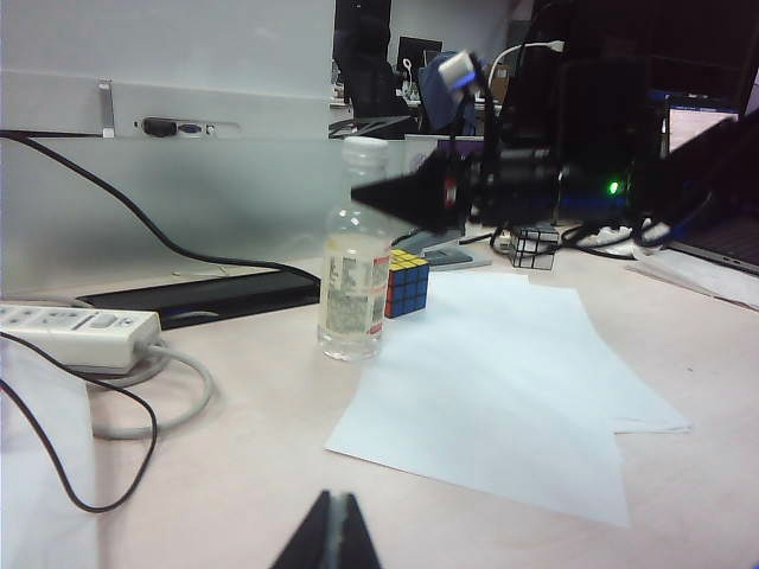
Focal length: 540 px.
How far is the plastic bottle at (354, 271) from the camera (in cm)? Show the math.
Real span ≈ 20.3 cm
Endpoints: (347, 360), (367, 138)
Span in the image = √((367 − 347)² + (360 − 138)²) = 223 px
Distance from the camera = focal length × real span / span in the image = 540 × 20.3 / 223 = 49.2 cm
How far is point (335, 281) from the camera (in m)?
0.48
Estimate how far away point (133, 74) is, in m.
0.71
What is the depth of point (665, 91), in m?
1.25
